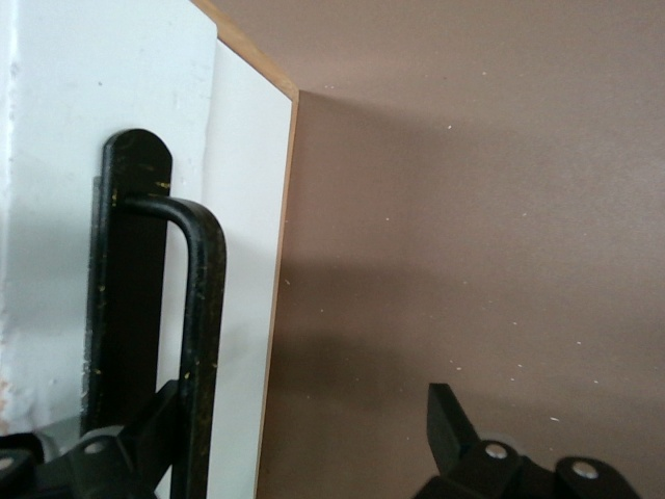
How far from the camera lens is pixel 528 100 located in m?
0.240

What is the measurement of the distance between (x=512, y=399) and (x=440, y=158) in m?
0.158

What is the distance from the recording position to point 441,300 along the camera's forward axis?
0.259m

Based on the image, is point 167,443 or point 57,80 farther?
point 167,443

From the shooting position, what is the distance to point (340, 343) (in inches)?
11.01

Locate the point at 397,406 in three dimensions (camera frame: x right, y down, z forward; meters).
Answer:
(0.042, 0.103, 0.270)

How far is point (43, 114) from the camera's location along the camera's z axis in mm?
107

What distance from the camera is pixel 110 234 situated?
0.423 feet

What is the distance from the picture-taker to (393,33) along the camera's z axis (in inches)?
10.25

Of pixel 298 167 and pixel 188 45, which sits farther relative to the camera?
pixel 298 167

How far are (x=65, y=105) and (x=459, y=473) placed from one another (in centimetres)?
14.3

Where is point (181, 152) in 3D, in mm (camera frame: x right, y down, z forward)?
(-62, -41, 160)

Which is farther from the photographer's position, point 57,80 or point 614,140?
point 614,140

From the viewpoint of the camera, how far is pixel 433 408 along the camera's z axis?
5.59 inches

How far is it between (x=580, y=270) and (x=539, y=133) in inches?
3.34

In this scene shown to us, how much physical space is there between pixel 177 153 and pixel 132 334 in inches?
2.78

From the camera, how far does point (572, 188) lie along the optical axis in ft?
0.771

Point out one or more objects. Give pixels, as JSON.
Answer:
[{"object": "black wire handle", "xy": [201, 311]}]
